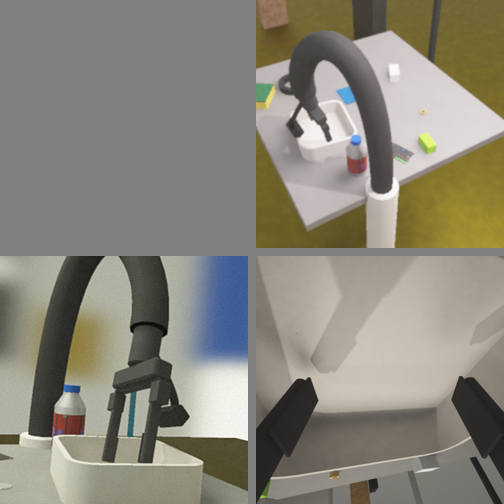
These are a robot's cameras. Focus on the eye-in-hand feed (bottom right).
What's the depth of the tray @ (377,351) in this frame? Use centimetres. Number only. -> 10.4
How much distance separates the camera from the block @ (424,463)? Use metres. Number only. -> 0.392
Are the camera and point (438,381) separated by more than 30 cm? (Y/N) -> N
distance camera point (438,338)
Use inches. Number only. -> 4.2
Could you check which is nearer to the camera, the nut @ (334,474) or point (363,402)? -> point (363,402)
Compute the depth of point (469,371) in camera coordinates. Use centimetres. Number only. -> 14.4
